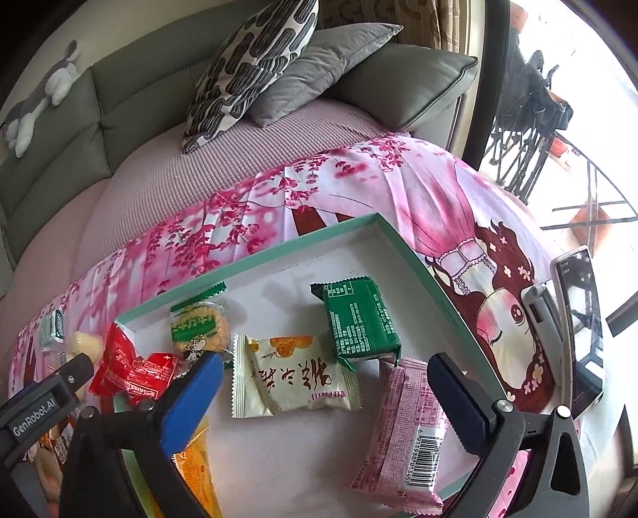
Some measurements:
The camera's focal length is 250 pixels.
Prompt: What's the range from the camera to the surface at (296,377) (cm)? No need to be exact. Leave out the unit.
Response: 16

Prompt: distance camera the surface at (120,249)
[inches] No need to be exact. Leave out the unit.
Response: 12

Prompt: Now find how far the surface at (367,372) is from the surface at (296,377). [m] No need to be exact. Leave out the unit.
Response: 0.05

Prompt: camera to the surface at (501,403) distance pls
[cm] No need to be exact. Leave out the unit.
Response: 6

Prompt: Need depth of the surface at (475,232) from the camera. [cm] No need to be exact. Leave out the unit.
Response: 24

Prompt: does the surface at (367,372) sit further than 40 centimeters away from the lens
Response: nope

